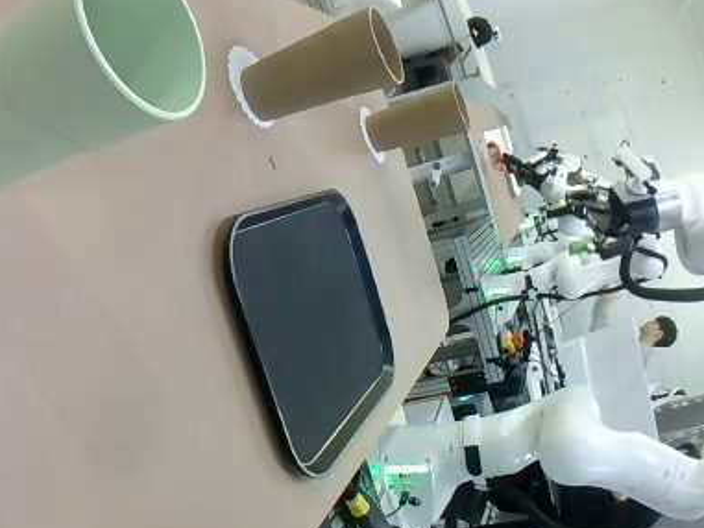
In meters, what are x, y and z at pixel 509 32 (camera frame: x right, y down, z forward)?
(1.311, -1.946, 5.282)

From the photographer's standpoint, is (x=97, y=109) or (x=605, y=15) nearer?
(x=97, y=109)

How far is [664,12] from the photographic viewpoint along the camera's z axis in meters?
4.813

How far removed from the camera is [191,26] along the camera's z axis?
30.3cm

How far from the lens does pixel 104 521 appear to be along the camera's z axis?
37.2 cm

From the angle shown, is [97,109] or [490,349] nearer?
[97,109]

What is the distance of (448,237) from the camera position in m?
2.825

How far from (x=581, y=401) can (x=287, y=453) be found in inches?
25.76

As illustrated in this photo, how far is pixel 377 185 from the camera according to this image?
3.431 ft

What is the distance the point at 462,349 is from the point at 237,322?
8.159 ft

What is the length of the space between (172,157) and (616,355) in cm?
244.9

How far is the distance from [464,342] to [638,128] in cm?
325.0

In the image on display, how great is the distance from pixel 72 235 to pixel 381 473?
0.845m

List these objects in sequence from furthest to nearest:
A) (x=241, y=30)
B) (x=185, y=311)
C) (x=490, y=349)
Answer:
(x=490, y=349) → (x=241, y=30) → (x=185, y=311)

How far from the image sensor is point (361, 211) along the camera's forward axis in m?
0.942

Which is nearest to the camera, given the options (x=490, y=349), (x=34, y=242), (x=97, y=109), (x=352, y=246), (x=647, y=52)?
(x=97, y=109)

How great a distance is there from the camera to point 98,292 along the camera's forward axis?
0.424m

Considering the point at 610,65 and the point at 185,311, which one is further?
the point at 610,65

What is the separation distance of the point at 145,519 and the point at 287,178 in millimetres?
434

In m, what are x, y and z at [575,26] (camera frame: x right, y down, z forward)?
(1.859, -1.996, 5.152)

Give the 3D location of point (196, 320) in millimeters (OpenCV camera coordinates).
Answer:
(-123, 44, 521)

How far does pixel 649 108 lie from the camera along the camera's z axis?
16.655 ft

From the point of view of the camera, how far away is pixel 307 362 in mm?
674
